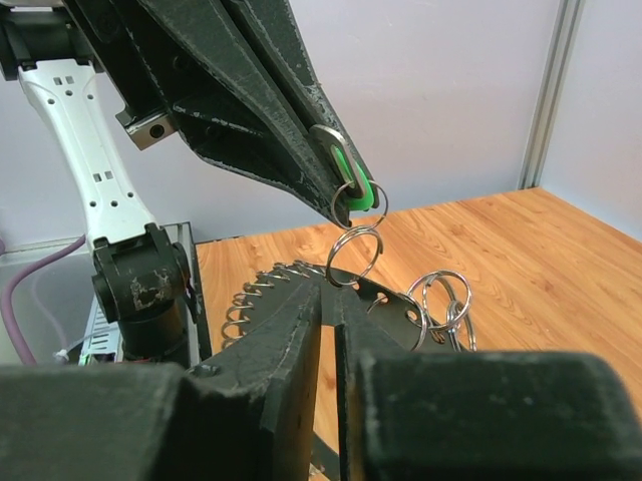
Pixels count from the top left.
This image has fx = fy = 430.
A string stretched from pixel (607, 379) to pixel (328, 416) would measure four hundred twenty-three millimetres.
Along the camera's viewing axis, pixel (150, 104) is one hundred seventy-six millimetres out.
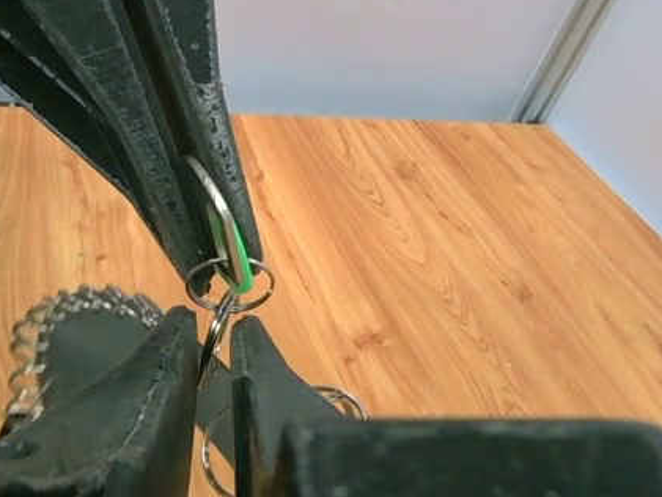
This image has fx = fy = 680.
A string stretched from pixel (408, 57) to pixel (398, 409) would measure four hundred ninety-five millimetres.
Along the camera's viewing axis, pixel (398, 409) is four hundred ninety-six millimetres out.
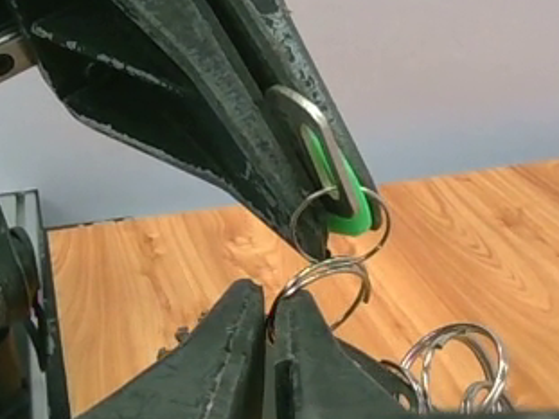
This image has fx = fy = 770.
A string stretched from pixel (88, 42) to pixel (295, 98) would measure fifty-one millimetres.
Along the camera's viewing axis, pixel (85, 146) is seven hundred sixty-eight millimetres out.
